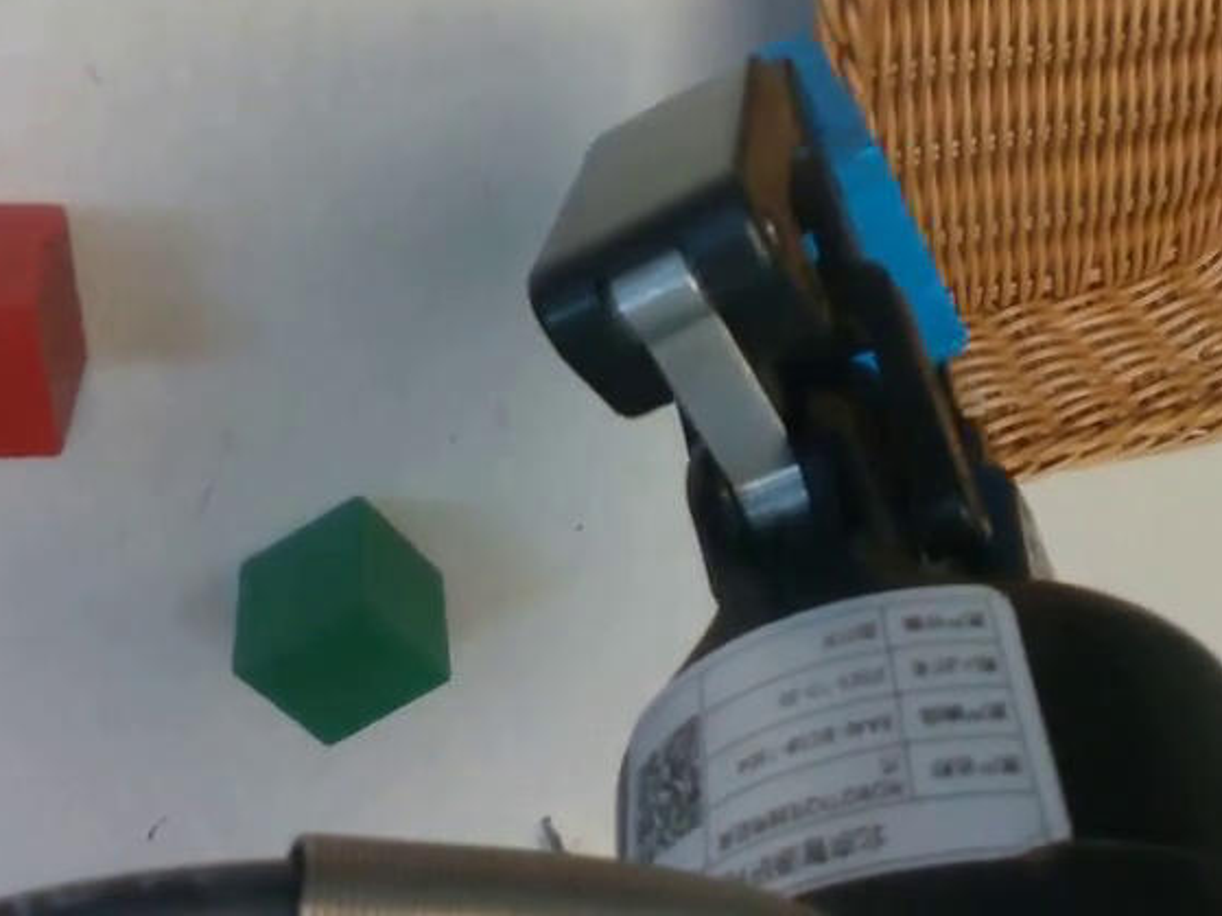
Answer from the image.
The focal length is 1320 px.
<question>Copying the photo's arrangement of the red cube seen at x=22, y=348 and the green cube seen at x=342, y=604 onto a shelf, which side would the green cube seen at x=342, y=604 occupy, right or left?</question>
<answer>Right.</answer>
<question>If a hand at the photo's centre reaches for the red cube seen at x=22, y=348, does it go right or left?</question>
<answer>Left.</answer>
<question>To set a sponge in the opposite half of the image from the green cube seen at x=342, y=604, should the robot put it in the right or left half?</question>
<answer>Right.</answer>
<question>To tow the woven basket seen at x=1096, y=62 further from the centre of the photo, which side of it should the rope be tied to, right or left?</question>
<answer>Right.</answer>
